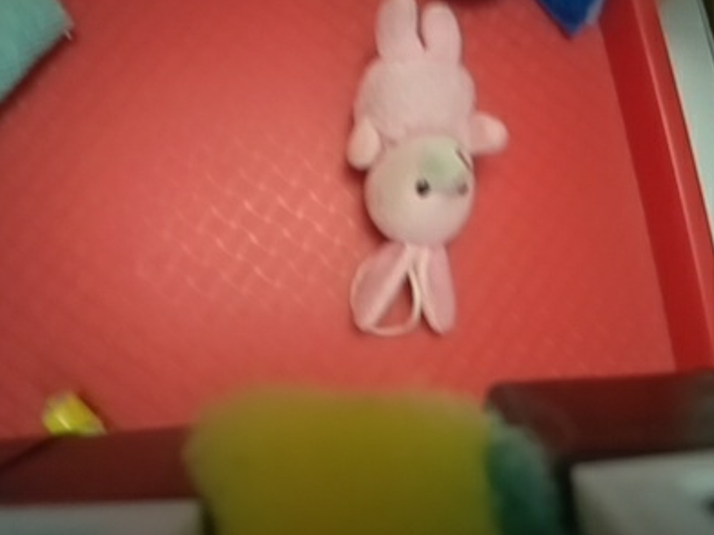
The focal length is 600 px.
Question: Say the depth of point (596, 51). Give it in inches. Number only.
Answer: 10.1

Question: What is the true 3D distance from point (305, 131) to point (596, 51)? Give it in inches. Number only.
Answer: 5.3

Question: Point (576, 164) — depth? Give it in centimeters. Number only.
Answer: 25.2

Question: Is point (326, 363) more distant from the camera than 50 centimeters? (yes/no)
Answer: no

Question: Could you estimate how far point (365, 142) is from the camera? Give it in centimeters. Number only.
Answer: 22.2

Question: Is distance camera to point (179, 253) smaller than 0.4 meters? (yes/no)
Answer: yes

